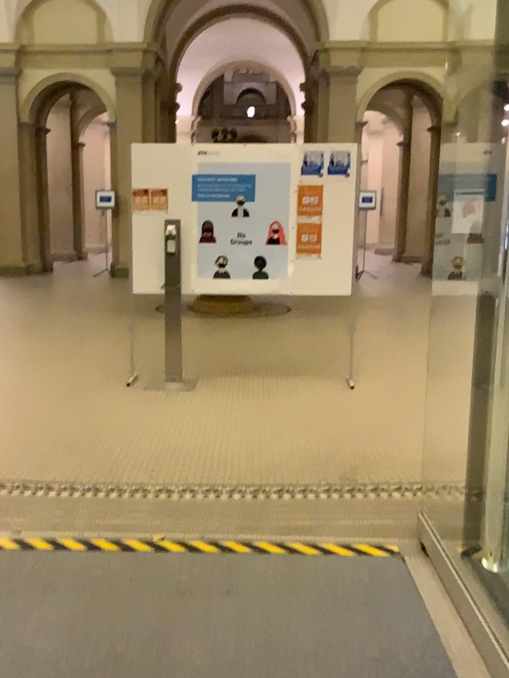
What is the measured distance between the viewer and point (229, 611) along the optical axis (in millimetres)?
2972

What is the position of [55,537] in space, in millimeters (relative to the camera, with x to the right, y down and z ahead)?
(-882, 881, 3592)

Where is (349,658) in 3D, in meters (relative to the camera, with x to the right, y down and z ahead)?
(0.31, 1.03, 2.67)

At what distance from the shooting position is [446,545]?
3561 millimetres

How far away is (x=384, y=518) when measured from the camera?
3.90 metres

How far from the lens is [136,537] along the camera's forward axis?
3.62 meters

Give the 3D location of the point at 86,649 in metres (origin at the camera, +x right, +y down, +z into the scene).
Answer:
(-0.55, 1.03, 2.67)

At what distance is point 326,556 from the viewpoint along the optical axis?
346 centimetres

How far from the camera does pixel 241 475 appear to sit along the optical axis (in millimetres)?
4477

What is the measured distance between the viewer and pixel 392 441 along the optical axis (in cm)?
503

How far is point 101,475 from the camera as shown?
444 centimetres

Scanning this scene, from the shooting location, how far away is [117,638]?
275cm
